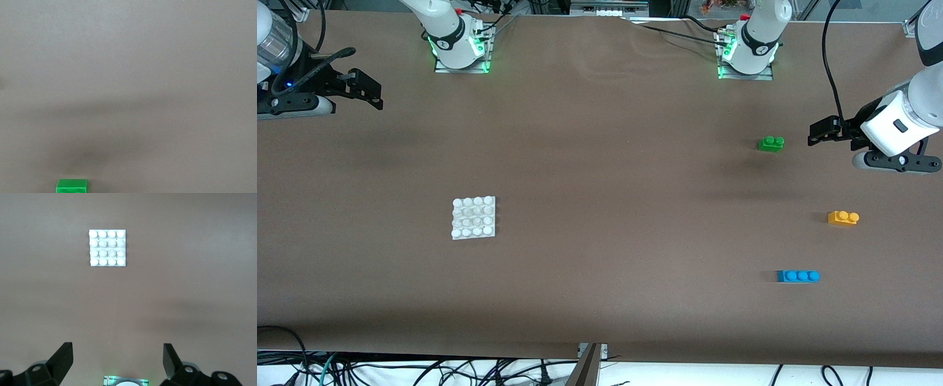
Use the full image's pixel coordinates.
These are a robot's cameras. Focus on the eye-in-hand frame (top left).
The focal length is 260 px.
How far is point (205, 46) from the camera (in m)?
0.513
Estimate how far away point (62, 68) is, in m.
0.509
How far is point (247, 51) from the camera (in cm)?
52.0
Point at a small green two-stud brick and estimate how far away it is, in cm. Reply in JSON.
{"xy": [72, 191], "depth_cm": 54.7}
